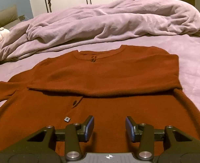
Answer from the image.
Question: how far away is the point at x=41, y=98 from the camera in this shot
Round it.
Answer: 27 centimeters

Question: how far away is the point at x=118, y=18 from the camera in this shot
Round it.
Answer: 52 centimeters

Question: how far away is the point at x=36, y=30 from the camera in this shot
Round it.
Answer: 64 centimeters

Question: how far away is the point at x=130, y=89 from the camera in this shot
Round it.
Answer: 24 centimeters

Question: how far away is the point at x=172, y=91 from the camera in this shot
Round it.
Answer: 22 centimeters

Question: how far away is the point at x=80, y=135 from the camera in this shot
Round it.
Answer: 9 centimeters

